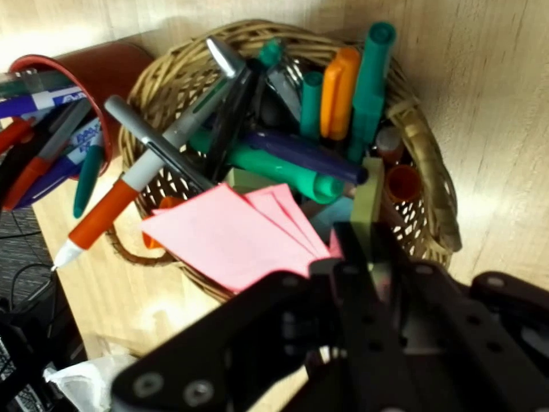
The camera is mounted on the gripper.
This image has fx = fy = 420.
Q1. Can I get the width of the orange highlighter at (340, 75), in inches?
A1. Just about 0.4 inches.

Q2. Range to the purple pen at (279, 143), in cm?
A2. Estimated at 18.1 centimetres.

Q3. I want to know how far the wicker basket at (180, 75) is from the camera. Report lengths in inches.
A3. About 7.8 inches.

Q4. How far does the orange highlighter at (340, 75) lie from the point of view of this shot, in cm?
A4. Estimated at 14.0 centimetres.

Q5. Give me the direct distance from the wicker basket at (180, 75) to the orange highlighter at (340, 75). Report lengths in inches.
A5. Looks like 3.6 inches.

